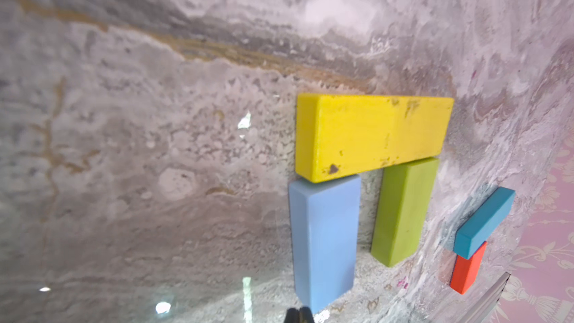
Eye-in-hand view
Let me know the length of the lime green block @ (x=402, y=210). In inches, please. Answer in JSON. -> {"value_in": 2.4}
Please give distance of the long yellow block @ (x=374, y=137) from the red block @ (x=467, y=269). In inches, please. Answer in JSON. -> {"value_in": 9.6}
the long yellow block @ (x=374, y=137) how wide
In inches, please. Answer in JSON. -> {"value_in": 1.1}
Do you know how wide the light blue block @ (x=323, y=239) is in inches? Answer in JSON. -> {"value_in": 1.2}
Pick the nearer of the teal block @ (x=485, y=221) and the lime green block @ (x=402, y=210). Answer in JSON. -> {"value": "lime green block"}
